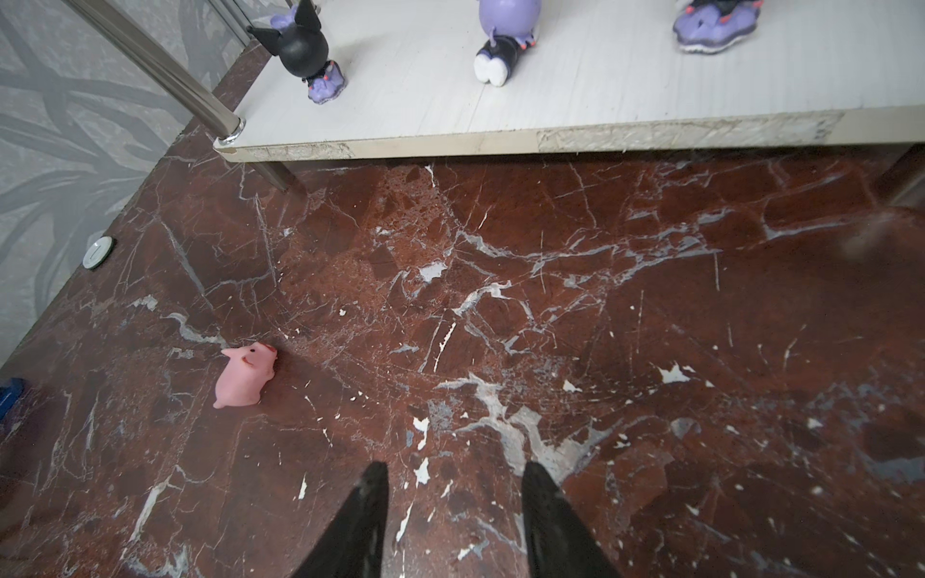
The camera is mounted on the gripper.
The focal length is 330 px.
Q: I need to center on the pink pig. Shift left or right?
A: Left.
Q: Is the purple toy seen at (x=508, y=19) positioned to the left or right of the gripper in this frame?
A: Right.
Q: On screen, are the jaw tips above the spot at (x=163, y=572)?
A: Yes.
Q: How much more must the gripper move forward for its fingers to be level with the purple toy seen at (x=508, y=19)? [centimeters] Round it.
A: 16 centimeters.
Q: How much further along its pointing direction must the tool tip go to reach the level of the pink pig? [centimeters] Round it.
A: 12 centimeters.
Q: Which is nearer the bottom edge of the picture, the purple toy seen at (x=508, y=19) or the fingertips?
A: The fingertips.
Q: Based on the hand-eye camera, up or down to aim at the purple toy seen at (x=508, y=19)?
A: Up.
